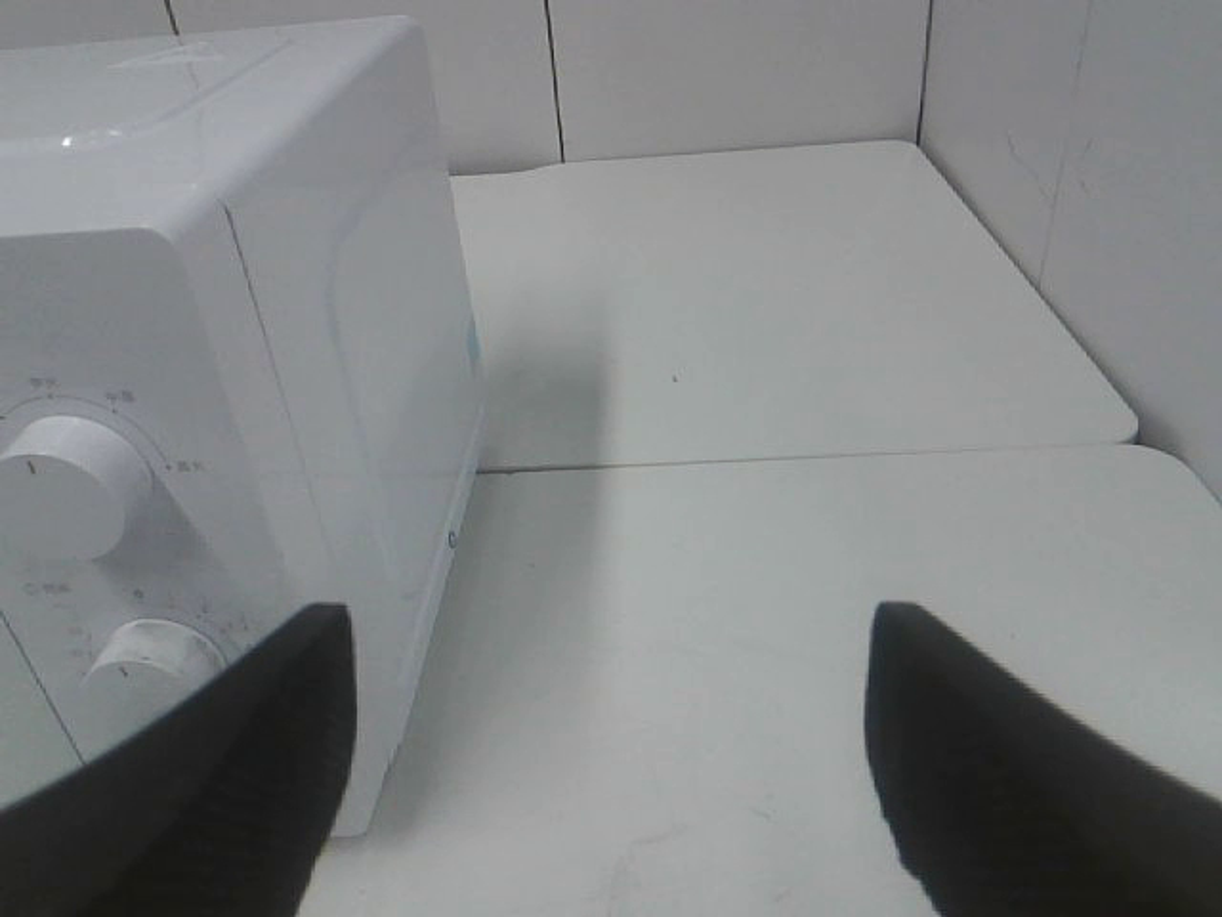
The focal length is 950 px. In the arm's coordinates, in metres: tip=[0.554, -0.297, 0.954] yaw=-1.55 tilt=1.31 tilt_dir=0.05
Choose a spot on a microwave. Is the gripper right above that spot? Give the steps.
Microwave: at (289, 287)
Where the gripper would land: below the image
Error right in the image ≈ -0.099 m
Error up in the image ≈ 0.181 m
Image right, in the arm's axes = (cos(yaw), sin(yaw)) = (cos(-1.55), sin(-1.55)) = (0.021, -1.000)
Image up, in the arm's axes = (-sin(yaw), cos(yaw)) = (1.000, 0.021)
Move = error right × image right + error up × image up = -0.099 × (0.021, -1.000) + 0.181 × (1.000, 0.021) = (0.179, 0.103) m
Target = tip + move = (0.554, -0.297) + (0.179, 0.103) = (0.733, -0.194) m
Length of the move = √(0.179² + 0.103²) = 0.207 m
Lined up (within 0.02 m)? 0.207 ≥ 0.02, so no
